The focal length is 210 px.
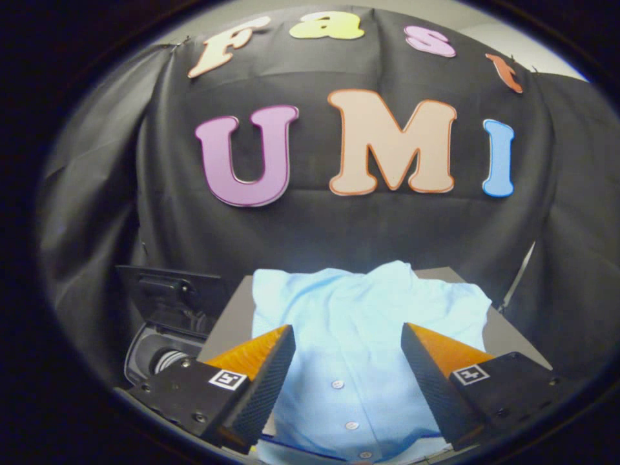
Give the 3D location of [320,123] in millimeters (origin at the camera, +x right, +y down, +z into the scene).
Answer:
(10, -300, 446)

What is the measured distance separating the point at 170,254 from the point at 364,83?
84.6 cm

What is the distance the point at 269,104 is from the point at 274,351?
1.851ft

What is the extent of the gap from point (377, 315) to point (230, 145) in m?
0.56

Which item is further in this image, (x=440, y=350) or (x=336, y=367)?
(x=336, y=367)

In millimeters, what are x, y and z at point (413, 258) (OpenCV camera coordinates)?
(295, 84, 556)

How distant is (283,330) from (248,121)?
0.55m

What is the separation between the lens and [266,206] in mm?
561

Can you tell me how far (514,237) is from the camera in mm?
480

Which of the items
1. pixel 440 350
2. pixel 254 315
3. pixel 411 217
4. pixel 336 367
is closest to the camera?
pixel 440 350

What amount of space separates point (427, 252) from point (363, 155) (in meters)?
0.36

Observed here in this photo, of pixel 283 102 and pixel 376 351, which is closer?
pixel 376 351

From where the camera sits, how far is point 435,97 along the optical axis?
14.60 inches

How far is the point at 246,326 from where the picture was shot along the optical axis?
21.9 cm

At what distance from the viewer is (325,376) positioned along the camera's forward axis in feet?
0.45

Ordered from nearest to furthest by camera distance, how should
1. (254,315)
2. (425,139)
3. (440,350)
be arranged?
(440,350) → (254,315) → (425,139)

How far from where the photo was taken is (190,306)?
0.37 m

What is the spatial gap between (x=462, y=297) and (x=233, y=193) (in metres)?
0.58

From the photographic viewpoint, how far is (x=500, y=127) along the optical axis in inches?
14.23

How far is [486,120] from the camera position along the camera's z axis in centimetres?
36.5

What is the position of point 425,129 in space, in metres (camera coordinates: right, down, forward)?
(0.267, -0.301, 0.409)

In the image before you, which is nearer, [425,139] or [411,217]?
[425,139]

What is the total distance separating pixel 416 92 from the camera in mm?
376
